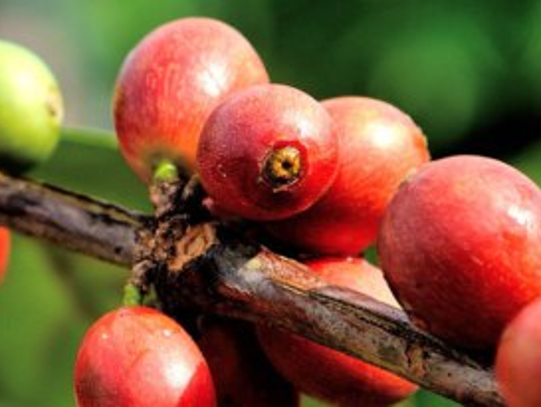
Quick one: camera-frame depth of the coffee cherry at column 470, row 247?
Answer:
23.6 cm
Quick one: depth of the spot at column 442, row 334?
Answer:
24.0 cm
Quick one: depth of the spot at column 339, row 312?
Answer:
24.5 cm
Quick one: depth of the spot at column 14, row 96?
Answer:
30.1 cm
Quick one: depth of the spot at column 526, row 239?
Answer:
23.6 cm
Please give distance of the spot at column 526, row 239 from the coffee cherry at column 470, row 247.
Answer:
0.4 cm
